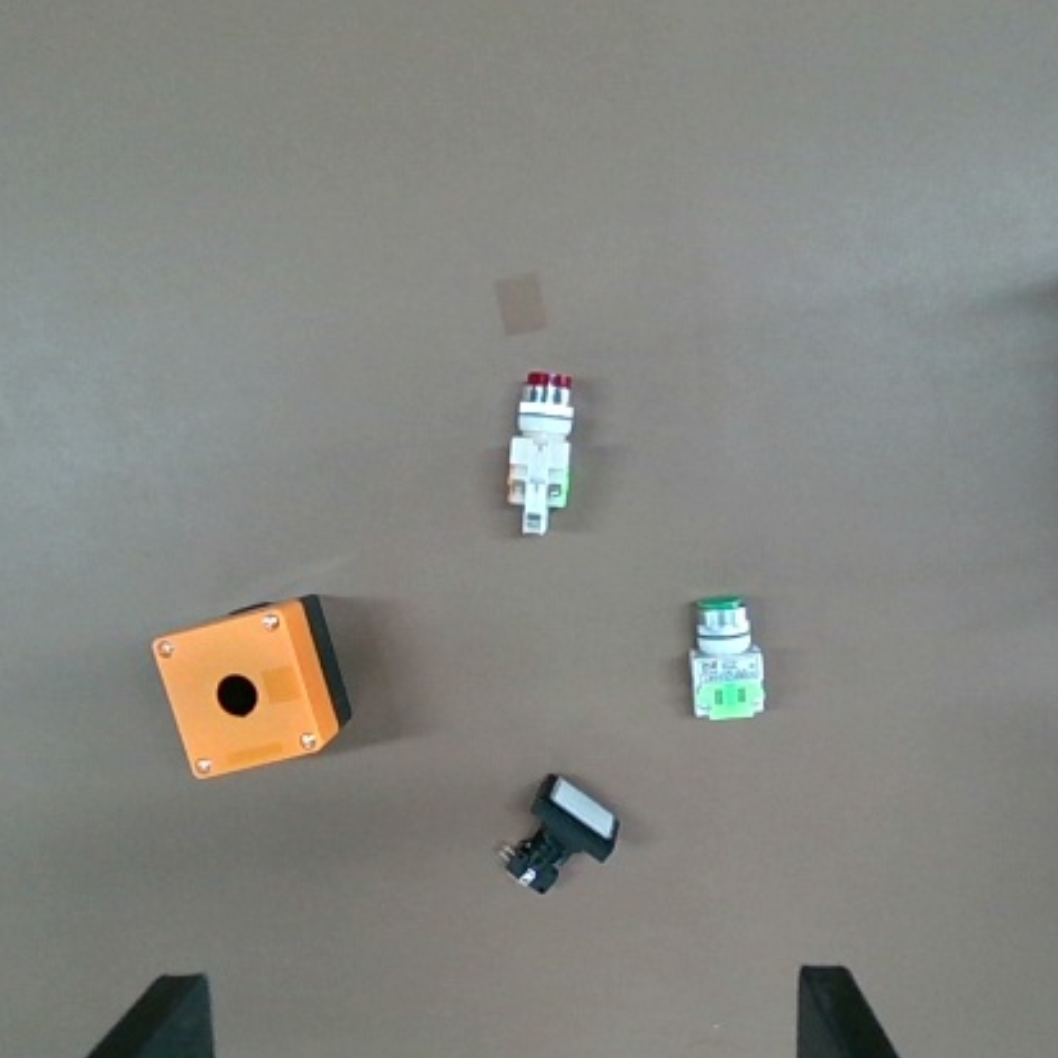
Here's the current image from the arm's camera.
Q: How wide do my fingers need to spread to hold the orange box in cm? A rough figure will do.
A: 8 centimeters
